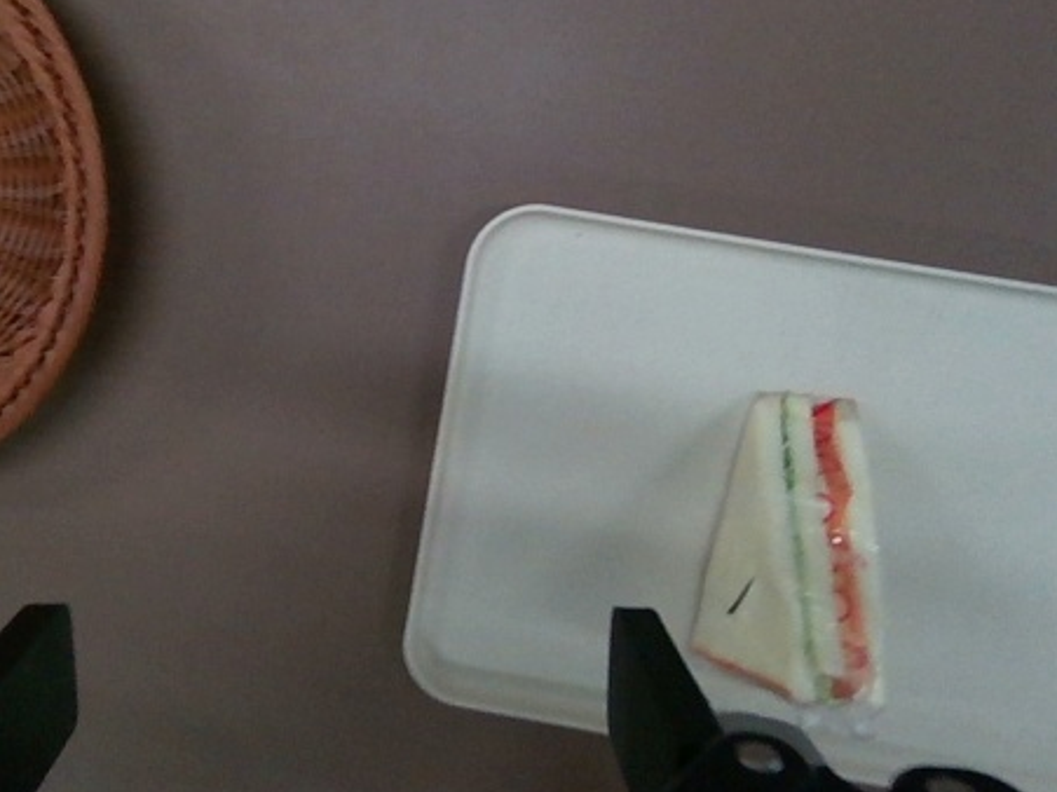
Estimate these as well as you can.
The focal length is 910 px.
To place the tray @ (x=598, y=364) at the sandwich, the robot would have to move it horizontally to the right in the image.
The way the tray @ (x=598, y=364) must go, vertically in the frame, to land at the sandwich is down.
